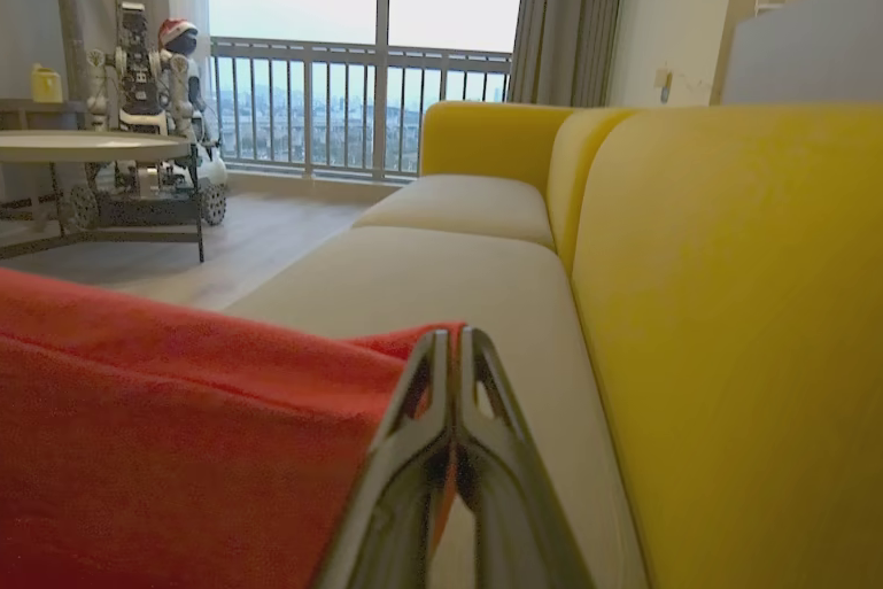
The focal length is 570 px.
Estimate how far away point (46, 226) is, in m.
2.53
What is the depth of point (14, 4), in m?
2.72
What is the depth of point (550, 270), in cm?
109.1
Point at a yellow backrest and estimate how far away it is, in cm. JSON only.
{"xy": [875, 278], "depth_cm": 29.3}
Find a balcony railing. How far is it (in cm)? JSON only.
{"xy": [303, 121], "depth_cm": 380.1}
